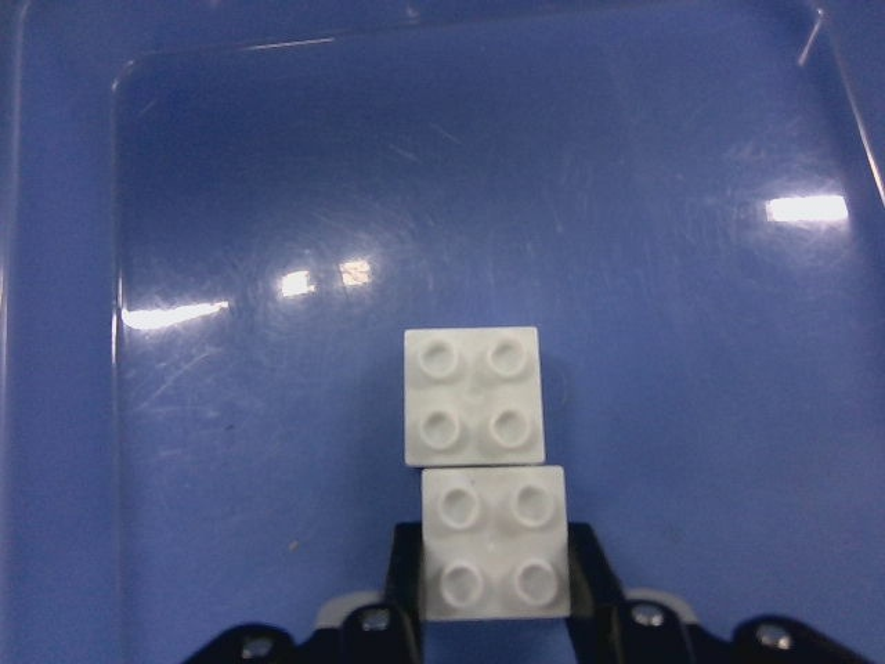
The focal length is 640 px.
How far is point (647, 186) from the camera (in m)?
0.183
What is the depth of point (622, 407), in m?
0.167
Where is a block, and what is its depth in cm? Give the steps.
Pixel: (495, 533)
Edges: (493, 468), (496, 617)
Size in pixels = sqrt((496 - 493)^2 + (617 - 468)^2) = 149 px
Actual size: about 3.1 cm
Distance = focal length * actual size / size in pixels = 640 * 3.1 / 149 = 13.3 cm
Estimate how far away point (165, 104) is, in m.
0.190
